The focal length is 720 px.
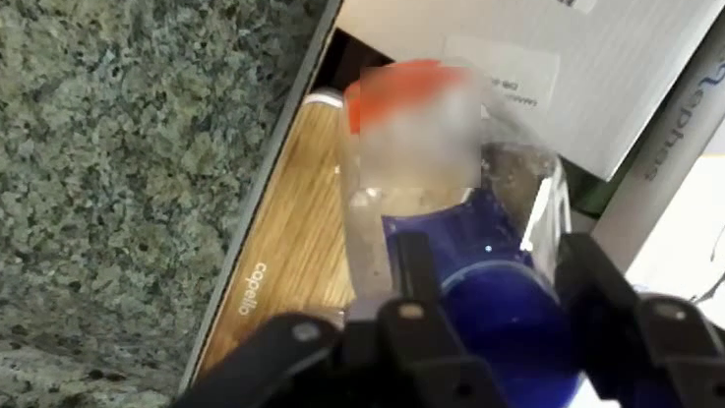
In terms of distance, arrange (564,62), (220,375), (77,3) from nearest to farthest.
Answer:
(220,375)
(564,62)
(77,3)

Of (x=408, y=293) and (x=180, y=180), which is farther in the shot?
(x=180, y=180)

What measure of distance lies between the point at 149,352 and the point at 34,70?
20.3cm

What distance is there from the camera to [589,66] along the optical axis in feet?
0.99

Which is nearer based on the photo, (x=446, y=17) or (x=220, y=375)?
(x=220, y=375)

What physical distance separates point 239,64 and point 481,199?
33.8 centimetres

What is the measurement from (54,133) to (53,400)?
7.07 inches

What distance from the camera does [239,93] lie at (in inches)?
19.45

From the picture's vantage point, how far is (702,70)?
1.041 feet

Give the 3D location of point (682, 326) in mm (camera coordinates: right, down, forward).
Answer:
(55, 21, 123)

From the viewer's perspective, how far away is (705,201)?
11.81 inches

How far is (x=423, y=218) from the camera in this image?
0.18 meters

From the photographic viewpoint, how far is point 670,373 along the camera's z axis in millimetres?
102

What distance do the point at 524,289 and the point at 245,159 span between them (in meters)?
0.38

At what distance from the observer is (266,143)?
1.657 feet

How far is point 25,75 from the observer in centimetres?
48.0

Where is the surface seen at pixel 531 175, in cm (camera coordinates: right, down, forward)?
(4.4, -0.7, 18.7)
